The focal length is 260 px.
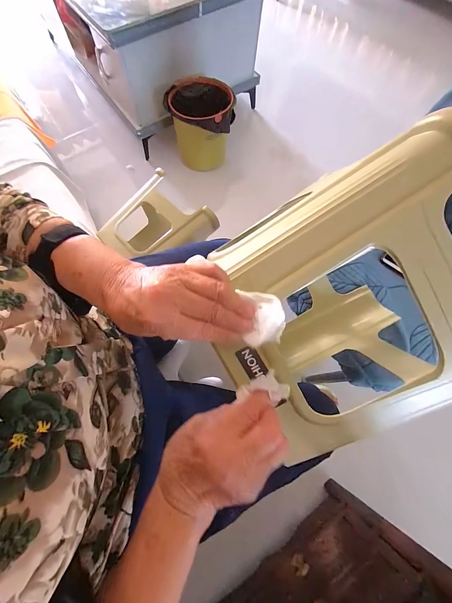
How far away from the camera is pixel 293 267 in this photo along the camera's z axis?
251 mm

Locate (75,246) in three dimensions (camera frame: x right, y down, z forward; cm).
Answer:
(-16.0, -6.2, 26.0)

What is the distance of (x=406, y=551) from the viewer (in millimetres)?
525

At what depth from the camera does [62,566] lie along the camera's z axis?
0.17 metres

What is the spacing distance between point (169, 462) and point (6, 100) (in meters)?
1.19

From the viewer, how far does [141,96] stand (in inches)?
40.09

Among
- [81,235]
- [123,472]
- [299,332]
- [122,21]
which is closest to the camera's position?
[81,235]

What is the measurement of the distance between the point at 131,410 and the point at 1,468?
0.566 ft

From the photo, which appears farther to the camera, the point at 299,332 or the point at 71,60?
the point at 71,60

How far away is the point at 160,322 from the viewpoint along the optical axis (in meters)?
0.20

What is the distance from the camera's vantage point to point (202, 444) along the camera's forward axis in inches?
8.71

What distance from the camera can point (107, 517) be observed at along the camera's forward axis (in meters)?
0.28

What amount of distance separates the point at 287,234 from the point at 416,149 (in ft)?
0.46

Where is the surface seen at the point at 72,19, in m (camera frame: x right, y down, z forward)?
(-0.707, -1.309, 1.007)

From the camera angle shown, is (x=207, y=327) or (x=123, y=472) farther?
(x=123, y=472)

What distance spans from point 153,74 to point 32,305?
3.878ft

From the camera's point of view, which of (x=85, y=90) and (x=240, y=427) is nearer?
(x=240, y=427)

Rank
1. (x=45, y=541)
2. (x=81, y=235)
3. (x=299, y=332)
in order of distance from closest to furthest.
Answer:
(x=45, y=541) < (x=81, y=235) < (x=299, y=332)

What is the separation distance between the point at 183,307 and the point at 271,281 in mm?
93

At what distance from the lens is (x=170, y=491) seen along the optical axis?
0.24m

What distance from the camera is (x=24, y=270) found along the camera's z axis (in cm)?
21.2

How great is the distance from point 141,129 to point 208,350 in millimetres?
1012

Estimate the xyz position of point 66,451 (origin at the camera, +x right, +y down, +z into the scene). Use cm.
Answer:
(-11.5, 10.4, 19.1)
